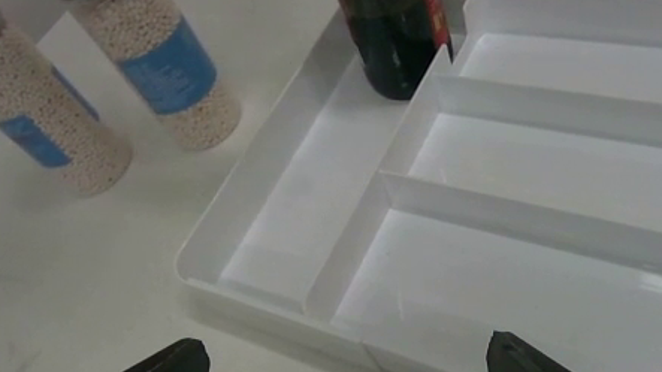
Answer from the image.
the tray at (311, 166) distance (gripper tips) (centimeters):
28
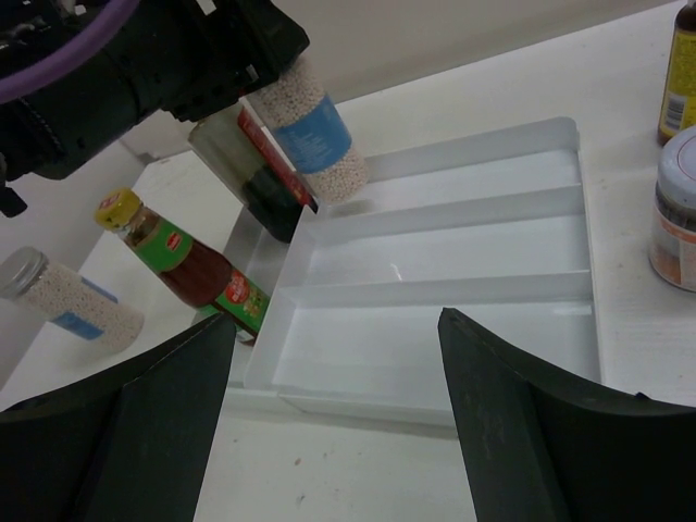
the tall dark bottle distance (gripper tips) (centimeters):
30
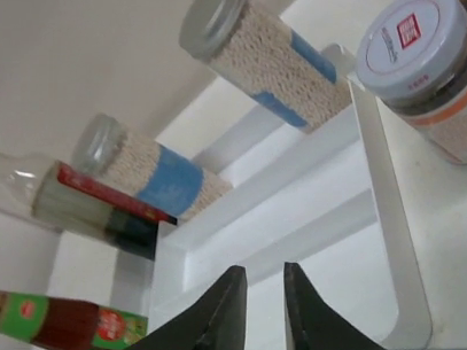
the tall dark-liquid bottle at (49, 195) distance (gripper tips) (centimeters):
36
